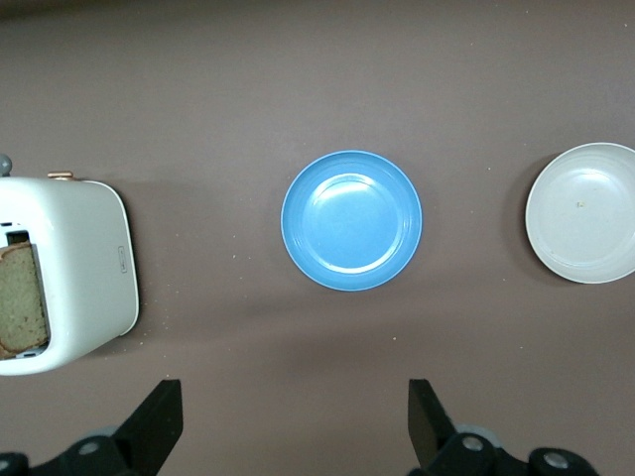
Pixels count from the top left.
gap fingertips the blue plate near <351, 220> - 41.2 cm
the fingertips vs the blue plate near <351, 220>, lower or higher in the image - lower
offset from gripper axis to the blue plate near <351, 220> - right 5.4 cm, up 5.9 cm
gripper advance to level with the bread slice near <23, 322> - 22.9 cm
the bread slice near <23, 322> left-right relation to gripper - left
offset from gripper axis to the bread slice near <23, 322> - left 30.0 cm, down 4.2 cm
